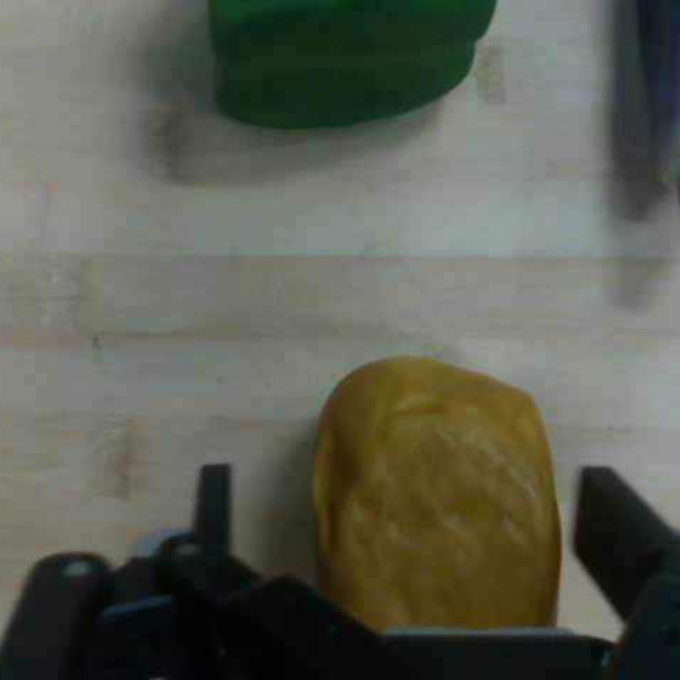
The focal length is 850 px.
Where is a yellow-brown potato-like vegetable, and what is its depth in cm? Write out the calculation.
Pixel: (437, 497)
Opposite edges: (312, 494), (554, 491)
Size in the image = √((554 − 312)² + (494 − 491)²) = 242 px
Physical size ≈ 5.2 cm
Distance = focal length × physical size / size in the image = 850 × 5.2 / 242 = 18.3 cm
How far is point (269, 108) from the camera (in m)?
0.245
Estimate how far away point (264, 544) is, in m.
0.231
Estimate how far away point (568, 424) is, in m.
0.234
